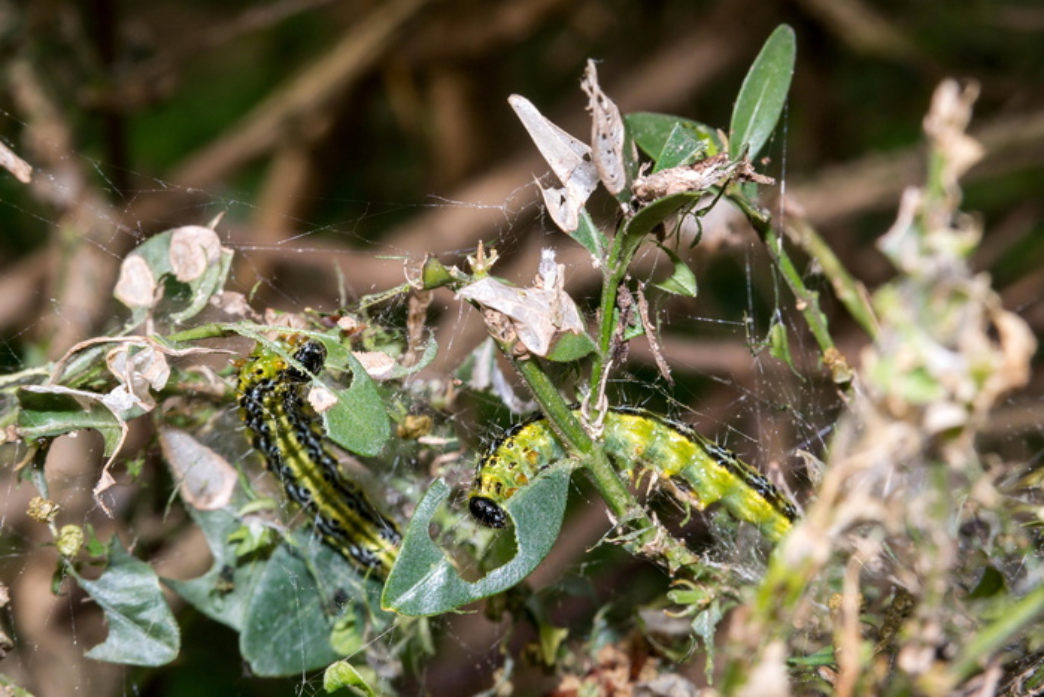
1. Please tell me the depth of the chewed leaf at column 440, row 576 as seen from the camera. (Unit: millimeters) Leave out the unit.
115
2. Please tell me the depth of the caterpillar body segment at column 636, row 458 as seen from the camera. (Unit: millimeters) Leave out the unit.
132
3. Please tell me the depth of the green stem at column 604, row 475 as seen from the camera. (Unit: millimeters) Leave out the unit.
118
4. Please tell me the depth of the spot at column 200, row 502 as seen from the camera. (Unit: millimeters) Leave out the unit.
138
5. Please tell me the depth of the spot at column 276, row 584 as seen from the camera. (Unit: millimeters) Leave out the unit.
141
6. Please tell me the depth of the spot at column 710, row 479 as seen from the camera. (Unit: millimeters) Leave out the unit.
143
